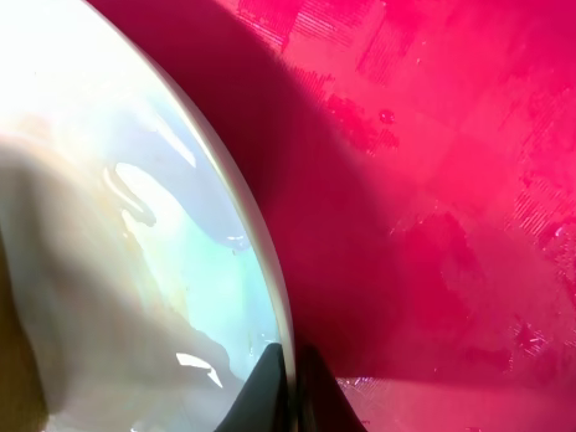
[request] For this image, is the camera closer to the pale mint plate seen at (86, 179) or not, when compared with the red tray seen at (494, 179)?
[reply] no
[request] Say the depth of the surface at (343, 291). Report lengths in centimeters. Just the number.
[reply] 9.4
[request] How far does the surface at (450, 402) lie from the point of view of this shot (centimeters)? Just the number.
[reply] 9.1
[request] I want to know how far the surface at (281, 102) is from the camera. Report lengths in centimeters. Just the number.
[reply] 8.7
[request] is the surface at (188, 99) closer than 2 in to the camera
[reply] no
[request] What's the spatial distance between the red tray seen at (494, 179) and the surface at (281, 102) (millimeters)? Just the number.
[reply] 46
